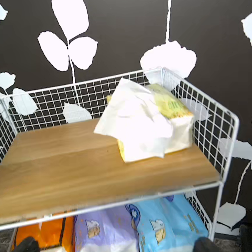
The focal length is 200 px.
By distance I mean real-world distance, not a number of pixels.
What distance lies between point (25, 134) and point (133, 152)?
0.223 m

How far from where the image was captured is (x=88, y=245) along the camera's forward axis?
0.963 feet

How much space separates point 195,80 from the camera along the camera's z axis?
0.409 metres

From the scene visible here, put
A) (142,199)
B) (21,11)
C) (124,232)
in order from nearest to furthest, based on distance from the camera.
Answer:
(142,199), (124,232), (21,11)

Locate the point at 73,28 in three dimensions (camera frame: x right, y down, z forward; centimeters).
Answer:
(-10.9, -18.7, 40.7)

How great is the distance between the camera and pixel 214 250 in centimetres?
7.9

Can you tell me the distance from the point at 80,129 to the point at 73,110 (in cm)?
17.6

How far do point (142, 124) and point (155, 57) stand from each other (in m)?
0.206

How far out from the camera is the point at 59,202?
0.721ft

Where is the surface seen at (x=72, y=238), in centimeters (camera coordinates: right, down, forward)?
(-8.6, 16.8, 30.7)

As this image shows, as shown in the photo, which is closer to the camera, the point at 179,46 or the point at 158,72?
the point at 179,46

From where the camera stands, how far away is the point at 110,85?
45.3cm

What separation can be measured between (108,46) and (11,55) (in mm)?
247

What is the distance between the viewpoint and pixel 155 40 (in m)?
0.388

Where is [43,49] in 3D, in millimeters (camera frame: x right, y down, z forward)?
(-189, -161, 442)

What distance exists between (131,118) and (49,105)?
0.347 meters

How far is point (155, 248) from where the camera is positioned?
28.8 cm

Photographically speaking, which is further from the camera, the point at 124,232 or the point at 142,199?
the point at 124,232

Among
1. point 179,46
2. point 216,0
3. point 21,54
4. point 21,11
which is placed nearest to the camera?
point 216,0

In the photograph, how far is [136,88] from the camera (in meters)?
0.288

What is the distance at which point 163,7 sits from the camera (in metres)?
0.358

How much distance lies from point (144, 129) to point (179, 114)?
47 mm

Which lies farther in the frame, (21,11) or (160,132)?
(21,11)
